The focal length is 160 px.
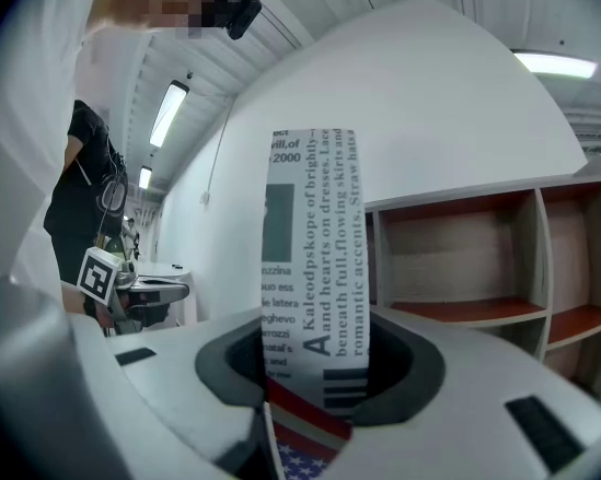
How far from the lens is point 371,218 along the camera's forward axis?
0.338m

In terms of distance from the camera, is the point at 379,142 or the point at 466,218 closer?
the point at 466,218

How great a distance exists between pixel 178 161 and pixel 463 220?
14.456ft

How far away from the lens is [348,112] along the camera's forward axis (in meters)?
0.525

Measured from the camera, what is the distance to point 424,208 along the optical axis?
0.263 meters

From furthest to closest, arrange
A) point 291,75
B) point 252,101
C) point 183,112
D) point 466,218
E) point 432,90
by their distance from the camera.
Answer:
point 183,112, point 252,101, point 291,75, point 432,90, point 466,218

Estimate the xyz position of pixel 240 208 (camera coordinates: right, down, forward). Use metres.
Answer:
(-0.348, -0.178, 0.922)

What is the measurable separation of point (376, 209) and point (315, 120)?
588mm

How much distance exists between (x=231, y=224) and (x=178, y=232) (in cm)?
154.9

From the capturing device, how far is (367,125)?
1.543 feet

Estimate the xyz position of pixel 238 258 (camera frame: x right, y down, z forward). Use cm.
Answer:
(-33.4, 10.1, 87.0)

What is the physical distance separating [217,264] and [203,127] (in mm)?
2453

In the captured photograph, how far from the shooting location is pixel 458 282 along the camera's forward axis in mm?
276

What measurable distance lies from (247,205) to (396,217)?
754 millimetres

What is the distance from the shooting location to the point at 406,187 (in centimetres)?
38.0

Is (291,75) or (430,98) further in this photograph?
(291,75)

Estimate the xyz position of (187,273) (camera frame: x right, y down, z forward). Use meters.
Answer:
(-0.963, 0.298, 1.291)

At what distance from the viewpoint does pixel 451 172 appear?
30.2 cm

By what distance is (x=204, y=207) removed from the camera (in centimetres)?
137.5

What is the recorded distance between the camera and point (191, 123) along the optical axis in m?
2.020

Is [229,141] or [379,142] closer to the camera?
[379,142]

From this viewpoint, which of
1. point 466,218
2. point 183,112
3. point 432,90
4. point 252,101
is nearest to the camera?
point 466,218

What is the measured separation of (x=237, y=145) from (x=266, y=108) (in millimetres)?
362
